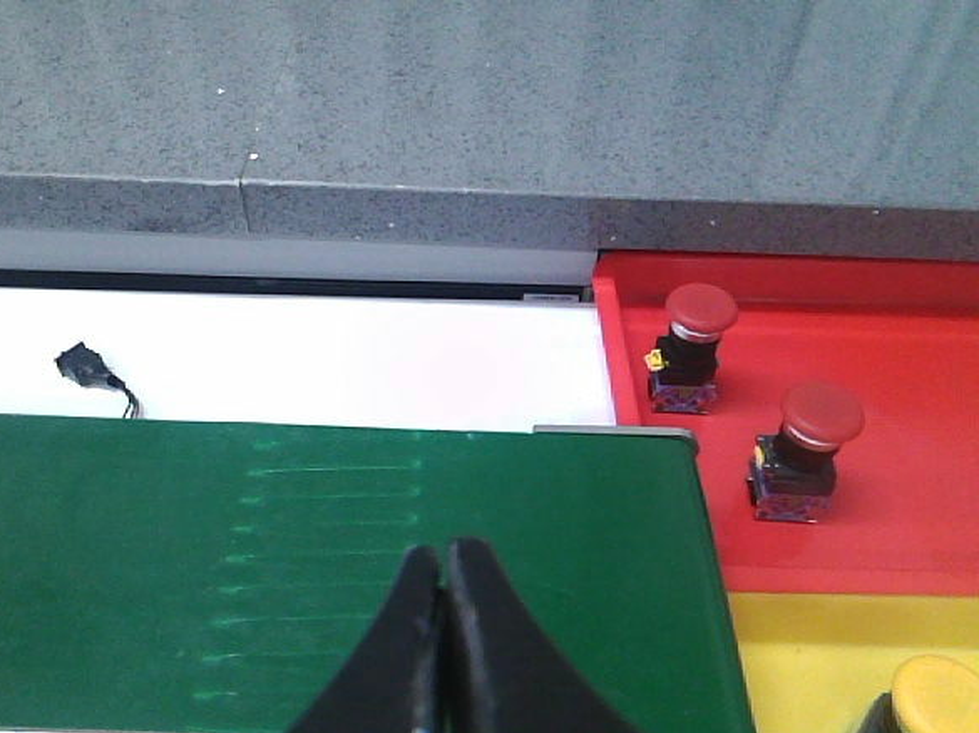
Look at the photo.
**Which gripper side, right or left, should face away from the red-capped button at (820, 410) for a sideways push, as the camera sees it?
A: right
B: left**
B

**If the robot kept only the left half of the image, would the yellow button at (936, 690) still be visible?
A: yes
B: no**
B

**Reading the picture upward from its lower edge, which comes last, the yellow button at (936, 690) or the red-capped button at (820, 410)?
A: the yellow button
B: the red-capped button**
B

**A scan reads the image's pixels row by row starting from the bottom. Which does it reach first, the red-capped button at (820, 410) or the yellow button at (936, 690)?
A: the red-capped button
B: the yellow button**
B

